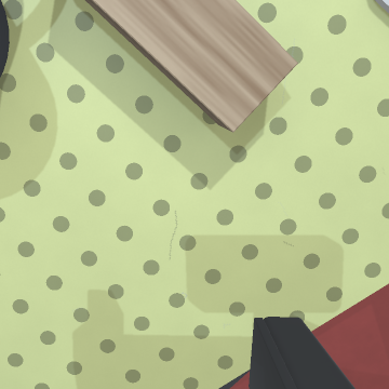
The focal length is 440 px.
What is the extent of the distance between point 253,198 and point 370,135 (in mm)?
66

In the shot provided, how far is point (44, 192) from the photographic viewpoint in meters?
0.221

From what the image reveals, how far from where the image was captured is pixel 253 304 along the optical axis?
248 mm

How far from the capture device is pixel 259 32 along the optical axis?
176 millimetres

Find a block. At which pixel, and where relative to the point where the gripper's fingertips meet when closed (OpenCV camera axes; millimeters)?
(204, 51), offset (26, -96, 67)

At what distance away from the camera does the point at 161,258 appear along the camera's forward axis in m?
0.237

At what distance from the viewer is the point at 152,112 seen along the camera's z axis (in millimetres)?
218

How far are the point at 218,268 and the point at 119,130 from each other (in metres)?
0.092

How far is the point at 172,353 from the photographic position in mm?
251

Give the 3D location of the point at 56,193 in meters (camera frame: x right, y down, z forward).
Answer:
(-0.072, 0.000, 0.222)

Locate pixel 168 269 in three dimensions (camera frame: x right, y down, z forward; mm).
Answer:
(-15, 41, 238)

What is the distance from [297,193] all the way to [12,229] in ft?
0.498

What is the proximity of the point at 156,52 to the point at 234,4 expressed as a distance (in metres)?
0.035

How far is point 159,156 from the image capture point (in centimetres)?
22.3

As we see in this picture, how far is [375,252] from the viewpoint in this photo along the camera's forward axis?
248 millimetres
